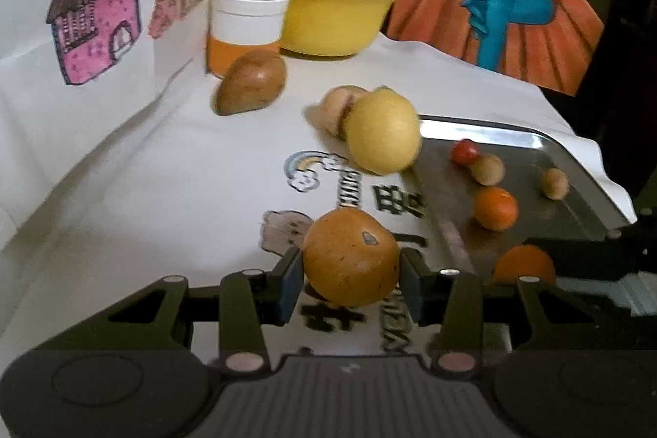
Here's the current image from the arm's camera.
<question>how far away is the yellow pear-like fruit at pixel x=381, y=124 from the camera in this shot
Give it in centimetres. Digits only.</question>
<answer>25.2</answer>
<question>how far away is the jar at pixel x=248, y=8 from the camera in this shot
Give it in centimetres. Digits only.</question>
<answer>31.4</answer>
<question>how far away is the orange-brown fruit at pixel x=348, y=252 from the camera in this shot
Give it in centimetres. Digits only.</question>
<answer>14.9</answer>
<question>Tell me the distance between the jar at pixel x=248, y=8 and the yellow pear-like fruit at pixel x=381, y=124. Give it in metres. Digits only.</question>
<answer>0.184</answer>
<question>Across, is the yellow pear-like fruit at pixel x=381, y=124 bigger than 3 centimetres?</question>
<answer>Yes.</answer>
